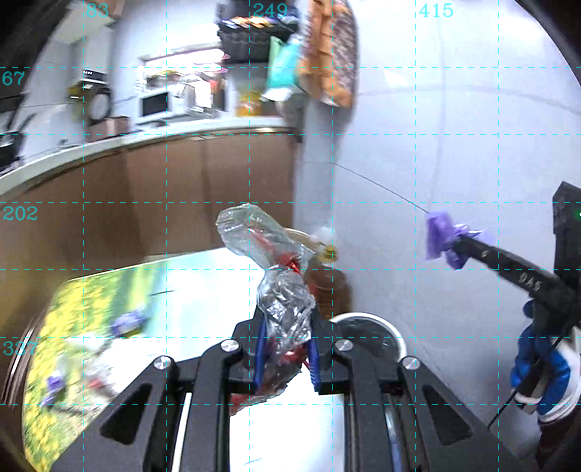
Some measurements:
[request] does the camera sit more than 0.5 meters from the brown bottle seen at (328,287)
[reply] Yes.
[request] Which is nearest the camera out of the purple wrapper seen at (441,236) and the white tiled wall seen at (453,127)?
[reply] The purple wrapper.
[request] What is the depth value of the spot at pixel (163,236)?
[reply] 1.141 meters.
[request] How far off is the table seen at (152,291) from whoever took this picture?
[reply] 0.407 meters.
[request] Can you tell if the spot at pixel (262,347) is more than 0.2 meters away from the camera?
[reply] No.
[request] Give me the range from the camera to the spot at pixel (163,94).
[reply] 1.138 meters.
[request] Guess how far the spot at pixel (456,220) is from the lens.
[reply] 0.364 meters.
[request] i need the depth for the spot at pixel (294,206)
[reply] 1.191 meters.
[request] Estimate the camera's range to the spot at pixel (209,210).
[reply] 1.130 meters.
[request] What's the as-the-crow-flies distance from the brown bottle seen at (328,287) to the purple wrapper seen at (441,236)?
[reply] 0.673 meters.
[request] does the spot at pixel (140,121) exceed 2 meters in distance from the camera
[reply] No.
